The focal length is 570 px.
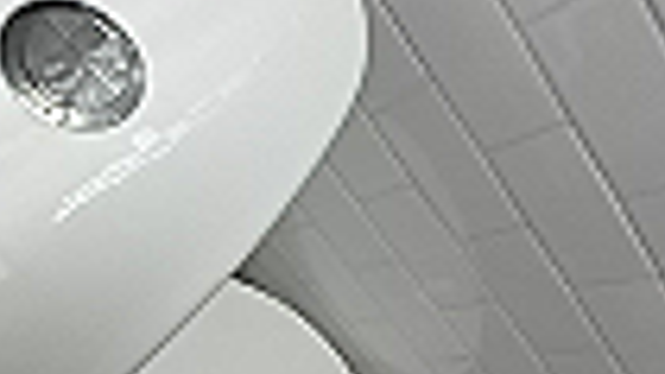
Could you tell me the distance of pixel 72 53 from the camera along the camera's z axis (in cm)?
23.8

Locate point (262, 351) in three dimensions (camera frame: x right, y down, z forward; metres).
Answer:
(-0.084, 0.198, 0.668)

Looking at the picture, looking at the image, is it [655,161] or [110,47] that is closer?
[110,47]

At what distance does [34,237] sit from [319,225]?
1.460ft

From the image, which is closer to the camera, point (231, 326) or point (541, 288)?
point (541, 288)

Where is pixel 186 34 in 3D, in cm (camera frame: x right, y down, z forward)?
(-6.7, -6.9, 26.8)

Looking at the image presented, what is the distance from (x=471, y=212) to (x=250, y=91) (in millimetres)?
291

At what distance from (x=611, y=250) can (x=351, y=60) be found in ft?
0.918

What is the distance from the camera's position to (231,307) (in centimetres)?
65.8

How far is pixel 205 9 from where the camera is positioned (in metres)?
0.278

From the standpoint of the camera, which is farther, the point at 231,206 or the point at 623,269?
the point at 623,269

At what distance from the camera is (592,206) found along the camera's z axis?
0.445m

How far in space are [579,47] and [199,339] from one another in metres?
0.471

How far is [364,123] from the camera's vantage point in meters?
0.515

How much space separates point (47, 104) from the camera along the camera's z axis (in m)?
0.226

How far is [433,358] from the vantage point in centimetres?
68.1

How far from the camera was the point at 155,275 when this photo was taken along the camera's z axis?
236 millimetres

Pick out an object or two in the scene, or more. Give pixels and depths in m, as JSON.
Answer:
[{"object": "flush button", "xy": [72, 66], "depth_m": 0.237}]
